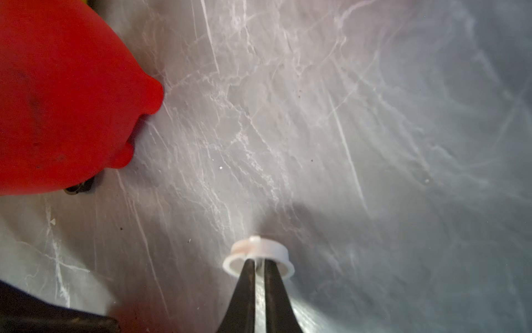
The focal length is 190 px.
Reaching the small white plug at [259, 254] means the fingers travel 0.1 cm left, 0.5 cm up and 0.4 cm forward.
